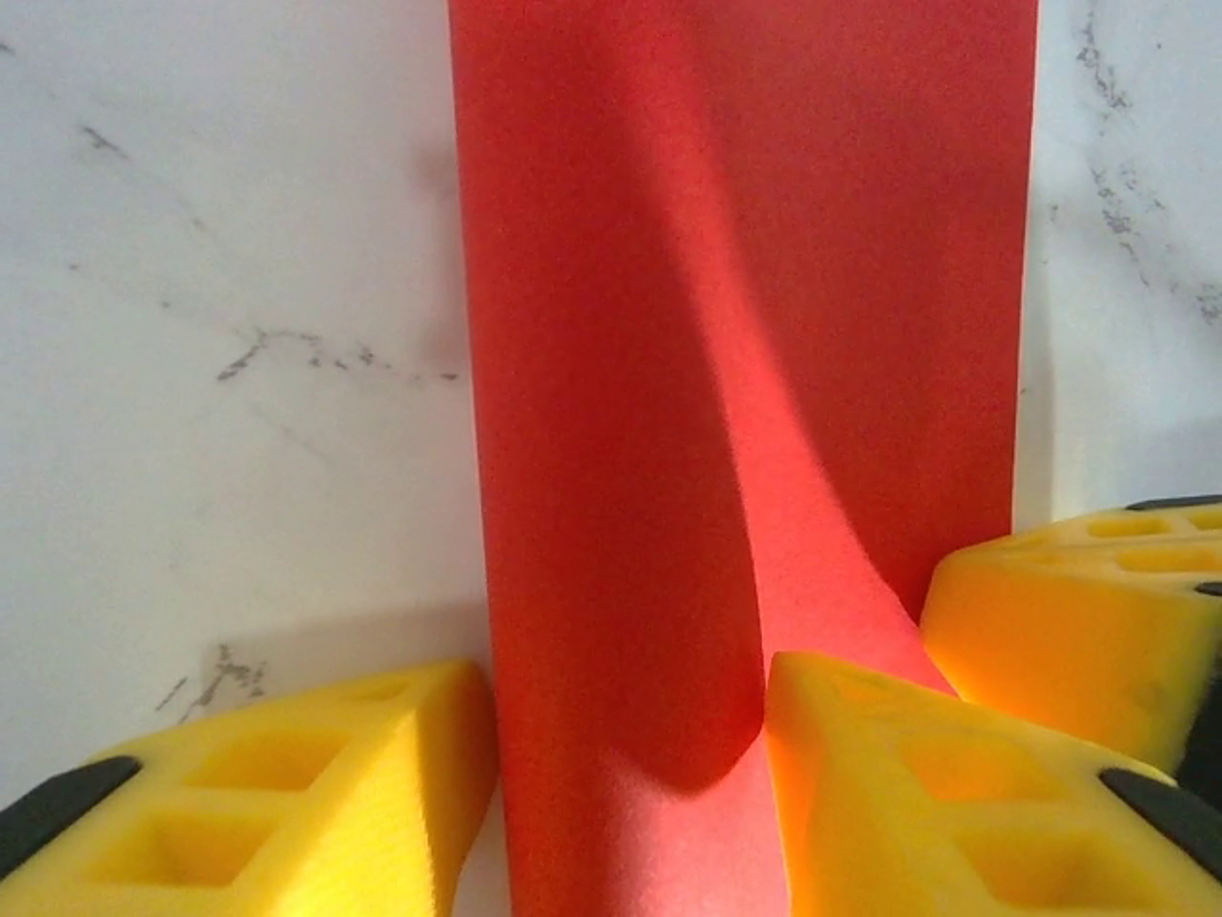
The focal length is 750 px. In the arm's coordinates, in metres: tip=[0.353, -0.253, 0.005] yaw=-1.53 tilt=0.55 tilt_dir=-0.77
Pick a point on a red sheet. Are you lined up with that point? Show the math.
Red sheet: pixel (745, 211)
Where the gripper would land: (616, 688)
Error right in the picture ≈ 0.015 m
Error up in the picture ≈ 0.059 m
Picture right, in the arm's axes = (cos(yaw), sin(yaw)) = (cos(-1.53), sin(-1.53)) = (0.041, -0.999)
Picture up, in the arm's axes = (-sin(yaw), cos(yaw)) = (0.999, 0.041)
Move = error right * picture right + error up * picture up = 0.015 * (0.041, -0.999) + 0.059 * (0.999, 0.041) = (0.060, -0.013) m
Target = tip + move = (0.353, -0.253) + (0.060, -0.013) = (0.413, -0.266) m
Distance to move = sqrt(0.060^2 + (-0.013)^2) = 0.061 m
Lined up (within 0.02 m)? 0.061 >= 0.02, so no
